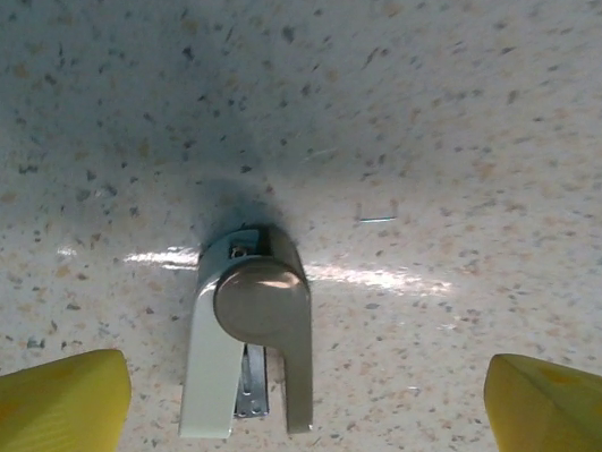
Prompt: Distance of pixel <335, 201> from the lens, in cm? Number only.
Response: 13.9

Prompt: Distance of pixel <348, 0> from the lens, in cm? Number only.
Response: 12.0

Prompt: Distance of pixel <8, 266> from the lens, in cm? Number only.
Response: 13.0

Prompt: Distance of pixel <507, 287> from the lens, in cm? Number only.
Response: 16.2

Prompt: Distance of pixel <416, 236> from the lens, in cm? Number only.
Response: 14.9

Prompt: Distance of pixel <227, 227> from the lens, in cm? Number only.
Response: 13.7

